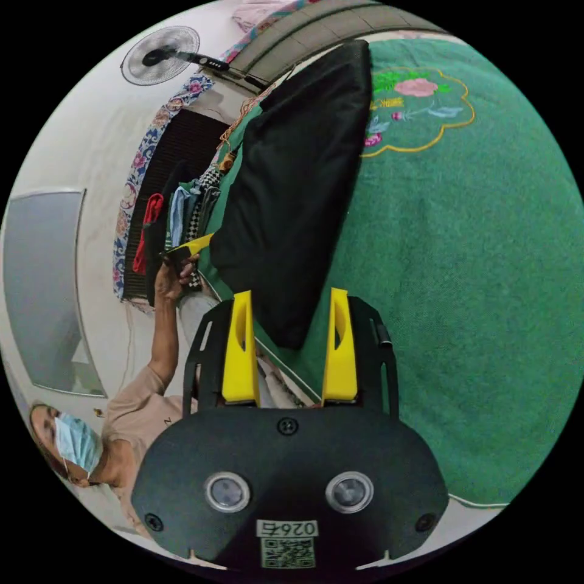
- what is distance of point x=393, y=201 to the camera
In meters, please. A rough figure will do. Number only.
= 0.14
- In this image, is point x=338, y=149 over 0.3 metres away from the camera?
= no
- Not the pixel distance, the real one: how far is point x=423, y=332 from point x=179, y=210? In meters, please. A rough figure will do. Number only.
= 0.70
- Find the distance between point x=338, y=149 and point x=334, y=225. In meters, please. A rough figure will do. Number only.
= 0.09
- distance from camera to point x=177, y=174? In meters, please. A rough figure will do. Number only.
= 0.47
